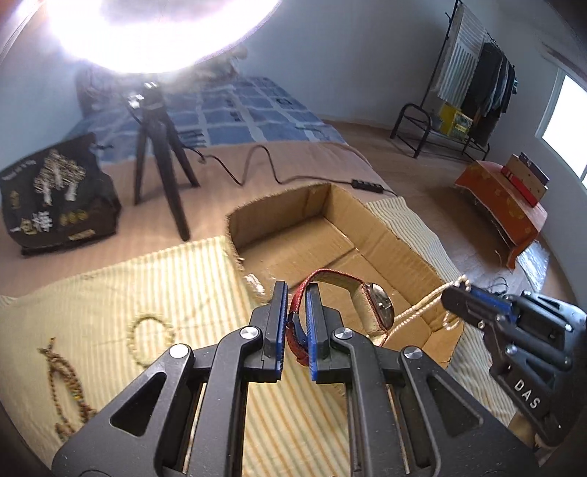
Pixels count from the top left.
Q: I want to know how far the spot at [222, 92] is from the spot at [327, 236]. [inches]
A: about 34.1 inches
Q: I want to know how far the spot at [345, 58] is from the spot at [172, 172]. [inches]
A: about 65.7 inches
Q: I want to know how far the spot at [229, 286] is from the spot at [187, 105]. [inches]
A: about 28.9 inches
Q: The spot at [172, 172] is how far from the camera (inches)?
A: about 9.6 inches
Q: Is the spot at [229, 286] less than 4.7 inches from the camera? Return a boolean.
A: false
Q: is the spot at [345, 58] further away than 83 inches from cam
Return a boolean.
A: false
